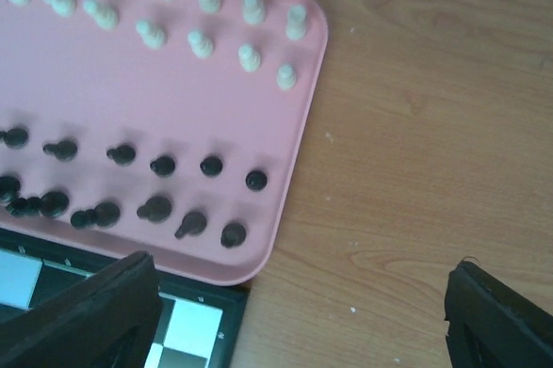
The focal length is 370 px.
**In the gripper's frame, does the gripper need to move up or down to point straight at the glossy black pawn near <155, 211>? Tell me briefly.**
Move the gripper down.

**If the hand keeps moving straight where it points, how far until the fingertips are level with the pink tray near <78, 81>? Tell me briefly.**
196 mm ahead.

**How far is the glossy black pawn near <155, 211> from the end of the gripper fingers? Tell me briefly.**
That's about 193 mm.

